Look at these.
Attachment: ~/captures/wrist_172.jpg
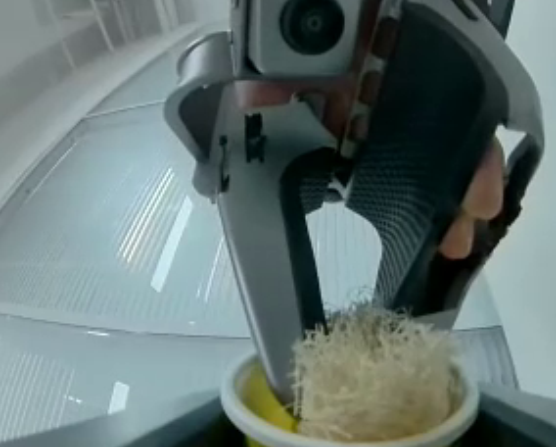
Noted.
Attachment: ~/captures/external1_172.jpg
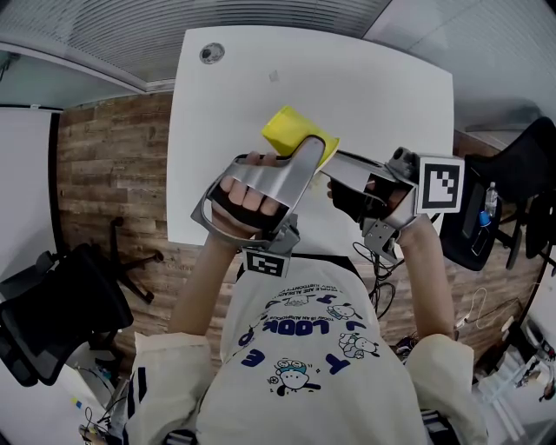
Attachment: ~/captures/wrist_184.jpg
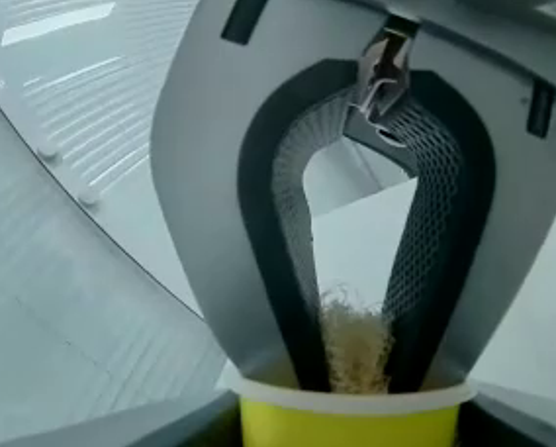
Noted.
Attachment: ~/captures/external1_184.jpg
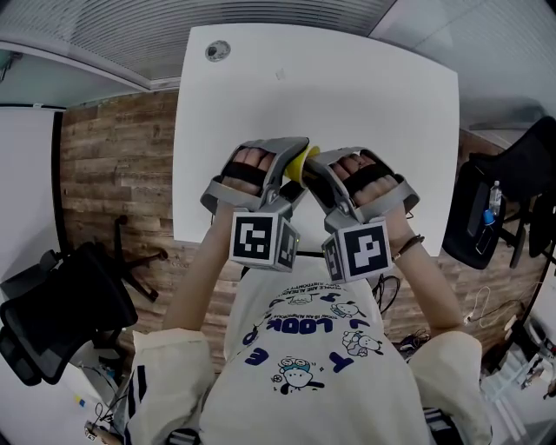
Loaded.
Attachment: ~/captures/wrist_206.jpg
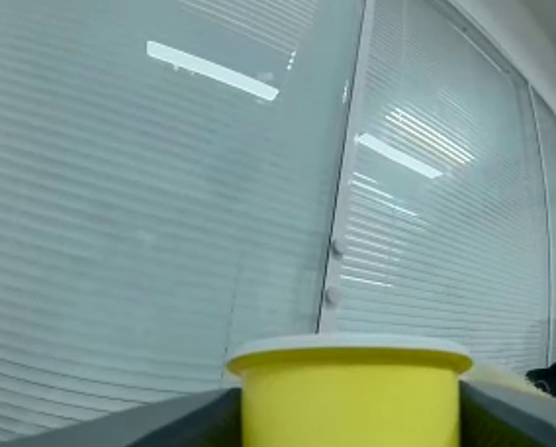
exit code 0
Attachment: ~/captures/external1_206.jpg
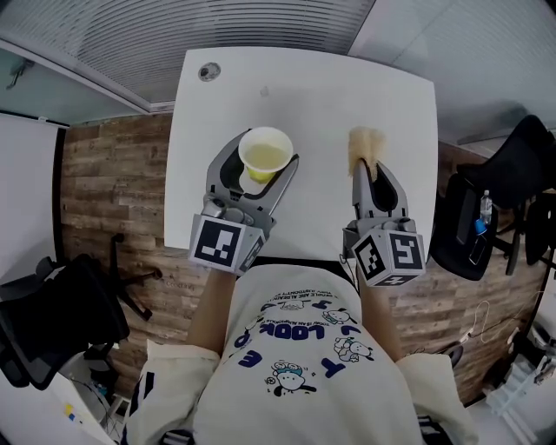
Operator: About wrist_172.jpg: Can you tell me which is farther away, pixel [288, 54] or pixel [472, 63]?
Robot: Pixel [288, 54].
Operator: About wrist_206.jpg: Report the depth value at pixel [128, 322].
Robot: 16.1 inches.
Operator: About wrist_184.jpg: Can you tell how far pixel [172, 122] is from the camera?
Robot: 3.2 inches.
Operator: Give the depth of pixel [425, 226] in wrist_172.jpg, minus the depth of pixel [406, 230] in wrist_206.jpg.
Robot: -20.5 inches.
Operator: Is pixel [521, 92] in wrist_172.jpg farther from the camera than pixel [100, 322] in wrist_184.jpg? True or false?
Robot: False.
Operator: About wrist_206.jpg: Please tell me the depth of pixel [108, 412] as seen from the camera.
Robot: 14.6 inches.
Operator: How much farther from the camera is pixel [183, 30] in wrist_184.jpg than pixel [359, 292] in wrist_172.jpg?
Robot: 6.5 inches.
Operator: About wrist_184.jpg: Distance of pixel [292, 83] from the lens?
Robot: 2.9 inches.
